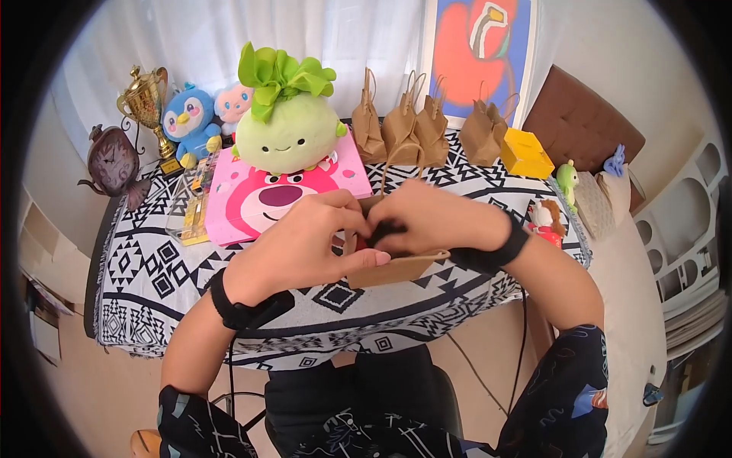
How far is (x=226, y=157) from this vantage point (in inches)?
16.63

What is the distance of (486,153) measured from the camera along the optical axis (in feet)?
1.773

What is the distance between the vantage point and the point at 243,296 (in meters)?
0.182

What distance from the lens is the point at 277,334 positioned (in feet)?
1.110

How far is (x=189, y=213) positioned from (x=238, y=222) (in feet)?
0.605

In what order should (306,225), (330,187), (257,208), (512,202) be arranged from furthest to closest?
(512,202)
(330,187)
(257,208)
(306,225)

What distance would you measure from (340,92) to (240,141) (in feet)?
1.127

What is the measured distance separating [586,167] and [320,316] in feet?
5.028

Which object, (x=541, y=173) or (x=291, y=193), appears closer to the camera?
(x=291, y=193)

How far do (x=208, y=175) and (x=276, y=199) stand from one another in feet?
0.723

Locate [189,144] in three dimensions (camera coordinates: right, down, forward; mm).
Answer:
(-487, -237, 427)

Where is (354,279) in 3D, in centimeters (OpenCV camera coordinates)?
(-3.8, 7.2, 38.8)

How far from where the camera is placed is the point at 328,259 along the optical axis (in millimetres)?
227

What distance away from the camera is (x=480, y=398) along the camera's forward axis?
2.862 ft

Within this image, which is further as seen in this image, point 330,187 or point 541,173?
point 541,173

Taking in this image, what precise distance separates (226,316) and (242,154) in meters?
0.265

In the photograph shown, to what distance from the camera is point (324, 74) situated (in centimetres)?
27.8

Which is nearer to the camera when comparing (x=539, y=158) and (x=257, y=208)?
(x=257, y=208)

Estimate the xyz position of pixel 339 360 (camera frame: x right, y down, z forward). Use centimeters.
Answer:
(-10.6, 34.6, 58.6)

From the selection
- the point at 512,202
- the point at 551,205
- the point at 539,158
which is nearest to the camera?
the point at 551,205

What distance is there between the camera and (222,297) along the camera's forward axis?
181 millimetres

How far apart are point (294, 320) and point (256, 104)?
33.6 cm

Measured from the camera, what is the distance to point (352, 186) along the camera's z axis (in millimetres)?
409
